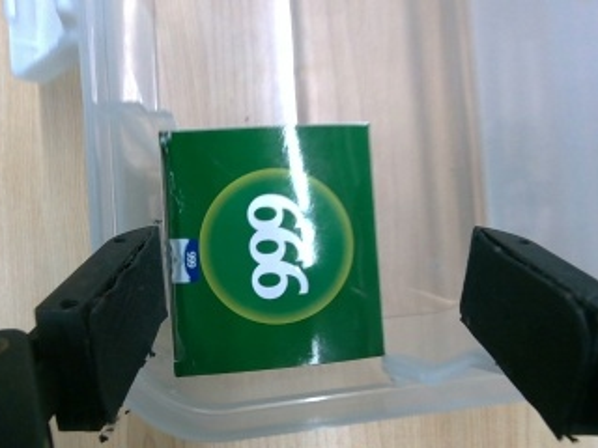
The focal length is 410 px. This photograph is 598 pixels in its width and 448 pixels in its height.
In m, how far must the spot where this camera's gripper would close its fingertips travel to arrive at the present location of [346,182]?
0.04

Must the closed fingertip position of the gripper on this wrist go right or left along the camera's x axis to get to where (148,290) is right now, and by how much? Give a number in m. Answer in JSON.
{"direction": "left", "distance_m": 0.035}

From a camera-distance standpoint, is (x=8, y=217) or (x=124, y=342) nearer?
(x=124, y=342)

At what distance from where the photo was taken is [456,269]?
0.24 meters

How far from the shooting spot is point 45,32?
0.455 ft

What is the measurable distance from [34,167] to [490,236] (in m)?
0.21

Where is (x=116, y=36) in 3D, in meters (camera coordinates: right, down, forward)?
(-0.097, -0.100, 0.210)

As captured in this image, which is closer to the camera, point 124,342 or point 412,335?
point 124,342

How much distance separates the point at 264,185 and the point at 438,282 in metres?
0.14

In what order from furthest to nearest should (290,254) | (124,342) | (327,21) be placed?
1. (327,21)
2. (290,254)
3. (124,342)

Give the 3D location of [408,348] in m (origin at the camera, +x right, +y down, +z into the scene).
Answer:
(0.062, 0.071, 0.234)

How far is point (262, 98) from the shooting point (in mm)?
223

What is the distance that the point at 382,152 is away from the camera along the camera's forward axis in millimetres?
234

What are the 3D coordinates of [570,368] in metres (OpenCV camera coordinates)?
(0.044, 0.024, 0.069)

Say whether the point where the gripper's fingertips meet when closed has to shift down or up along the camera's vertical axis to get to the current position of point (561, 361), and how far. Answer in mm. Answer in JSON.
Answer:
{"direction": "down", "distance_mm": 17}

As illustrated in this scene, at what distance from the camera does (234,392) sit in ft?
0.46

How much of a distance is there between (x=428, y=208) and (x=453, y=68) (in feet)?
0.28

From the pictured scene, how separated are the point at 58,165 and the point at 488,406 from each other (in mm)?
275

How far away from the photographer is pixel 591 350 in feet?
0.21

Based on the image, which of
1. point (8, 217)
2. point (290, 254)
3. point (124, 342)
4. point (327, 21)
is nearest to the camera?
point (124, 342)

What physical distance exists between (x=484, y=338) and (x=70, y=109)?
0.22 meters

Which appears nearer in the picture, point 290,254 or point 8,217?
point 290,254

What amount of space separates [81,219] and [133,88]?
0.07m

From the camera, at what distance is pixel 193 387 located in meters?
0.14

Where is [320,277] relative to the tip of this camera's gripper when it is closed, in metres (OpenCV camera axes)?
(0.005, 0.012, 0.031)

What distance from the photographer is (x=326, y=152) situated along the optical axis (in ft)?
0.48

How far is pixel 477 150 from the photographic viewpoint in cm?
24.6
